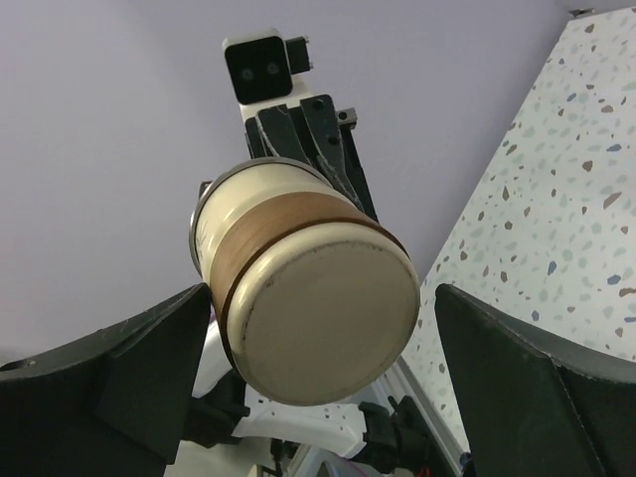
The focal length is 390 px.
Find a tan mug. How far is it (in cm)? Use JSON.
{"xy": [314, 287], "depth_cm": 11.5}
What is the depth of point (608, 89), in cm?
57.5
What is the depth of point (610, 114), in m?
0.559
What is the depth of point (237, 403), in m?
0.503
